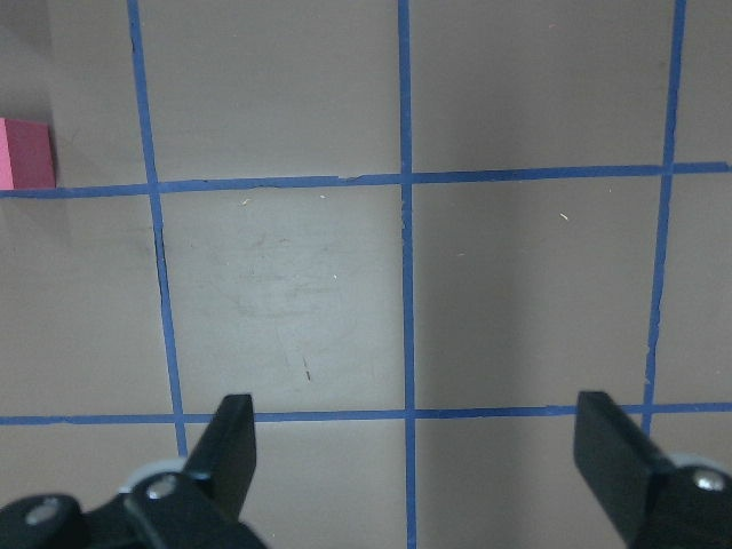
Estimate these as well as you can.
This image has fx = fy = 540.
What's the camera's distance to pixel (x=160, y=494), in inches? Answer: 3.8 in
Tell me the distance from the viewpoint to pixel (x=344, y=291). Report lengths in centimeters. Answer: 51.9 cm
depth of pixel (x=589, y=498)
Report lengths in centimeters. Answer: 55.8 cm
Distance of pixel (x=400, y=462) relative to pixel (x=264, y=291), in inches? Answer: 8.9 in
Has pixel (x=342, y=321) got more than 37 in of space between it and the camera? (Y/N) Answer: N
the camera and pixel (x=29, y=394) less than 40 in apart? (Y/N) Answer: Y
